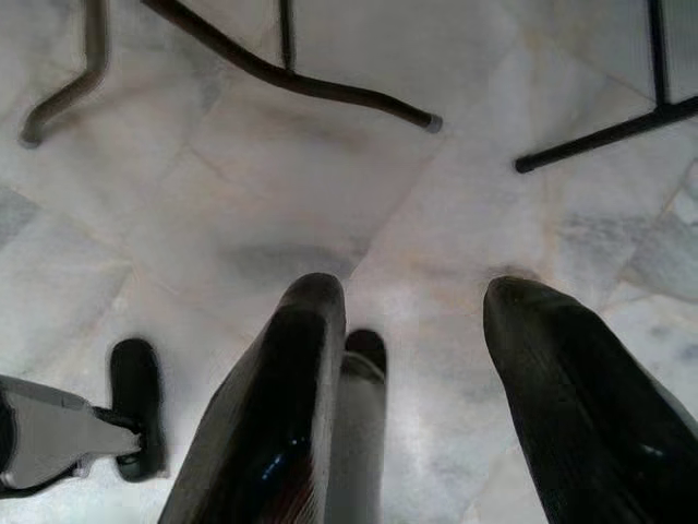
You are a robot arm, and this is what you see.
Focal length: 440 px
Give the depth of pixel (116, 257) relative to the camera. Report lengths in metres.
0.650
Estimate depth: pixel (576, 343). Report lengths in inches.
2.6
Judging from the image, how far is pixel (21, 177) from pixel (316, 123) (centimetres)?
46.0
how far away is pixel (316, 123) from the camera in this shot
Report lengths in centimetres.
66.1
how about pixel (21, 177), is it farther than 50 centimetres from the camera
yes
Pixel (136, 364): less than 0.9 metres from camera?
yes
